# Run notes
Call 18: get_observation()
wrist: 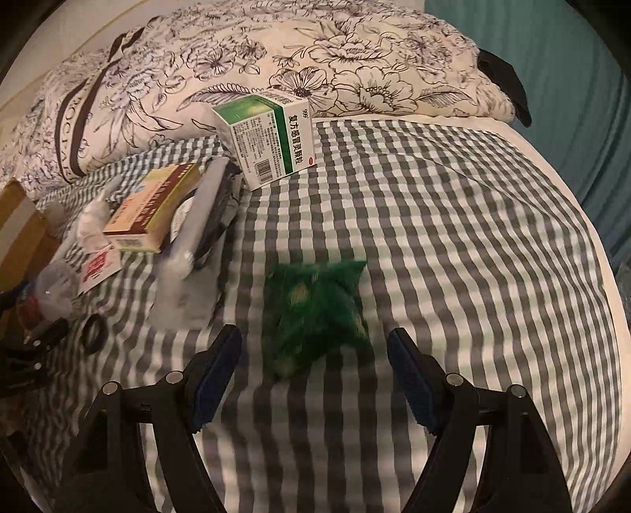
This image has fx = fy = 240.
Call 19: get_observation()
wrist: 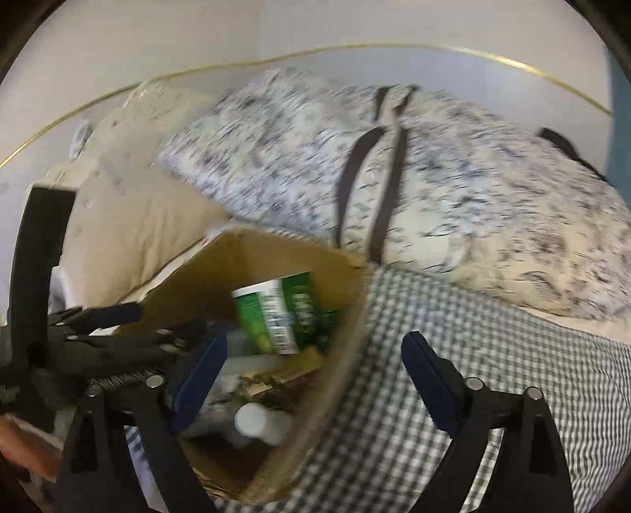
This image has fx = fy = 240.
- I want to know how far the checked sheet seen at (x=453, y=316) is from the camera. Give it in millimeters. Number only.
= 355
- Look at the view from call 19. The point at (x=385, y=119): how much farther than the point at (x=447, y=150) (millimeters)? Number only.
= 118
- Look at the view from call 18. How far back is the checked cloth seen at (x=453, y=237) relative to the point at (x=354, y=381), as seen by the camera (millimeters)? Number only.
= 55
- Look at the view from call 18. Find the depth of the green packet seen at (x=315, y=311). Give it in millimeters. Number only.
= 125
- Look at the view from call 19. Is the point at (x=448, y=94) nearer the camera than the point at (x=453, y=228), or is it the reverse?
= point at (x=453, y=228)
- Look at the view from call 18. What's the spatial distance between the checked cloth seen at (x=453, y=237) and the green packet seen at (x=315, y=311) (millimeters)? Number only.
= 131
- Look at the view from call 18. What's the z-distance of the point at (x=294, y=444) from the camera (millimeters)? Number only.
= 104
